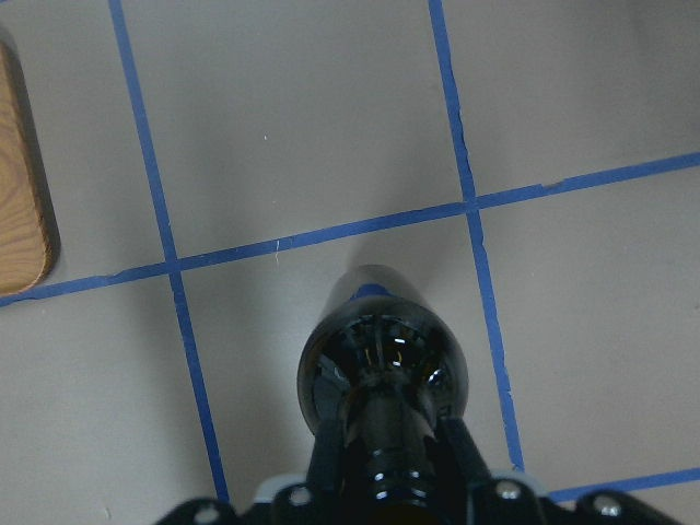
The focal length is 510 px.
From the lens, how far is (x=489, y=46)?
1.242ft

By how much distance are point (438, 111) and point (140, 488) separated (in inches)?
15.51

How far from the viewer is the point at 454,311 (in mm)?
395

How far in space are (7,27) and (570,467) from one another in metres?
0.571

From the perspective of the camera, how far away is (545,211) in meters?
0.384

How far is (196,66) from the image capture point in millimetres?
395

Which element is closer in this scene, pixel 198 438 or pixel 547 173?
pixel 547 173

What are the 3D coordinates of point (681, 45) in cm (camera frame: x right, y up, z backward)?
(23.9, 15.7, -36.9)

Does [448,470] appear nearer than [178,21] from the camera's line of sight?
Yes

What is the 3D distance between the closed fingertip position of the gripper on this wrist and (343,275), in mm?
245

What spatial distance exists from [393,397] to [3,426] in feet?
1.376

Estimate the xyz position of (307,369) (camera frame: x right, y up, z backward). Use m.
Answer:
(-0.022, -0.049, -0.227)

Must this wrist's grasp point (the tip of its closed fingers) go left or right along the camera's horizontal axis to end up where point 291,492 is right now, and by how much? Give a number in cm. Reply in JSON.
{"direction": "left", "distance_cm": 2.5}

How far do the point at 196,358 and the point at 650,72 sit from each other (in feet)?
1.356

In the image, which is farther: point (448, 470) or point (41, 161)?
point (41, 161)

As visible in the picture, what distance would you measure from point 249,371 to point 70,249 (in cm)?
17.8

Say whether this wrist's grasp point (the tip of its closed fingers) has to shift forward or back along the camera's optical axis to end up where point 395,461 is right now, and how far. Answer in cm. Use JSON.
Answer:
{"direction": "back", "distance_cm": 2.8}

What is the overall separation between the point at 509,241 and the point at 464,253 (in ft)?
0.115

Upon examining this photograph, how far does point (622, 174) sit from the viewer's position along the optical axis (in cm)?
37.8

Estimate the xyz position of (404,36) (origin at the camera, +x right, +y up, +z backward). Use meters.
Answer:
(0.036, 0.169, -0.382)

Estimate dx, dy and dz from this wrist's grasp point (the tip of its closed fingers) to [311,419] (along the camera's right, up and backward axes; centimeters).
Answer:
(-3.1, -1.2, -6.6)

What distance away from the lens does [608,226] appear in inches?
15.04

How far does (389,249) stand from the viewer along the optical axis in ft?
1.296

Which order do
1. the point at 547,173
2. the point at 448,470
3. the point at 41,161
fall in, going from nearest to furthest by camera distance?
the point at 448,470, the point at 547,173, the point at 41,161

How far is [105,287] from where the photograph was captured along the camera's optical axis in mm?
414

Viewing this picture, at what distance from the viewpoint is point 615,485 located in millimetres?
396

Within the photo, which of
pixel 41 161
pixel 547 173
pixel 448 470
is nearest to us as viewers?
pixel 448 470
